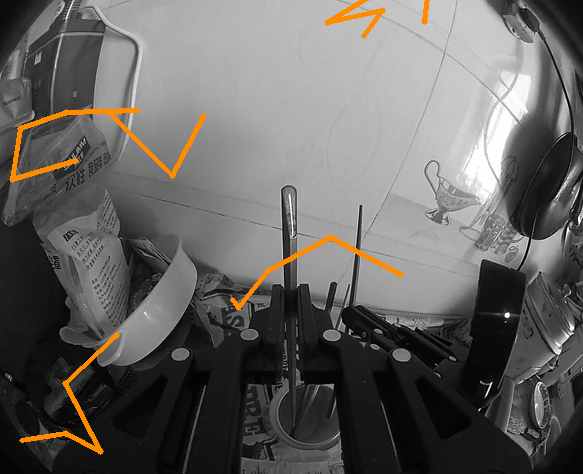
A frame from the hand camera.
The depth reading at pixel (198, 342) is 27.5 centimetres.
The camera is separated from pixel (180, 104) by 20.2 centimetres.
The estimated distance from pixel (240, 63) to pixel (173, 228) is 24.7 centimetres.
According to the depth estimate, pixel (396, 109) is 19.9 centimetres from the camera.
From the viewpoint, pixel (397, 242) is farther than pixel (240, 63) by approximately 13.0 centimetres.
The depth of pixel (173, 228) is 30.6 centimetres.
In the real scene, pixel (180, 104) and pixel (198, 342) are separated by 31.0 centimetres, point to point.
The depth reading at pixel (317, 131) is 22.3 centimetres.
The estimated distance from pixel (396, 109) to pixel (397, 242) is 19.0 centimetres.
